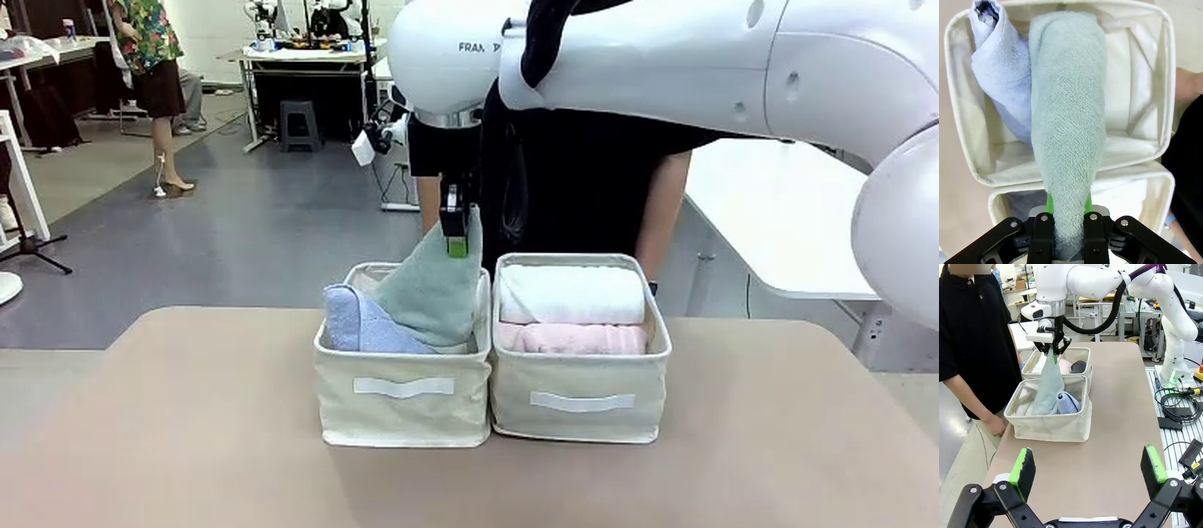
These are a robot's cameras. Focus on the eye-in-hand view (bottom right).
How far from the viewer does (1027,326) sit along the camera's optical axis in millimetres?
1715

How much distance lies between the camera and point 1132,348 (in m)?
1.154

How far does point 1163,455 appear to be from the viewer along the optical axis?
1.950ft

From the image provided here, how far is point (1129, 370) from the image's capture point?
98.1 centimetres

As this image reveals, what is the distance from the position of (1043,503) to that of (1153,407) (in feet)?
1.809

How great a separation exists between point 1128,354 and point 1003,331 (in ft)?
2.273

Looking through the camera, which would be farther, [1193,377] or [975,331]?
[1193,377]

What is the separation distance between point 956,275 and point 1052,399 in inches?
23.22

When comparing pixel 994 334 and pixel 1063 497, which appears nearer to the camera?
pixel 1063 497

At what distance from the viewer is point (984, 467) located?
163.7 cm

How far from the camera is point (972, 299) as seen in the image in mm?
622

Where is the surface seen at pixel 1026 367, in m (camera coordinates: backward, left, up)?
(-0.884, 0.201, 0.128)

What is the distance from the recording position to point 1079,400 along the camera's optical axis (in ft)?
2.750

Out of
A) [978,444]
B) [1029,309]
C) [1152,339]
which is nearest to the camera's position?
[1029,309]

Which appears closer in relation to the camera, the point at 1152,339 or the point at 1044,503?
the point at 1044,503

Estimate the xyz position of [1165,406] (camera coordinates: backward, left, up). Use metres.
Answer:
(-0.941, -0.485, -0.054)

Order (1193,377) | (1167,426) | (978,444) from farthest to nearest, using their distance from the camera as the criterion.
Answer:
(978,444) → (1193,377) → (1167,426)

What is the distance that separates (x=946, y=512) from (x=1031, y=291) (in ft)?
12.306

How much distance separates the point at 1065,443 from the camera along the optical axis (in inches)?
27.02

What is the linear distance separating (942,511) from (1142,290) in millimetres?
2077

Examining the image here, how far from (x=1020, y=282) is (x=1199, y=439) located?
14.558ft

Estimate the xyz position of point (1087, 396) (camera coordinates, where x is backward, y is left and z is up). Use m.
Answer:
(-0.703, -0.057, -0.001)

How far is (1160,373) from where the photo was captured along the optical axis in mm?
1120
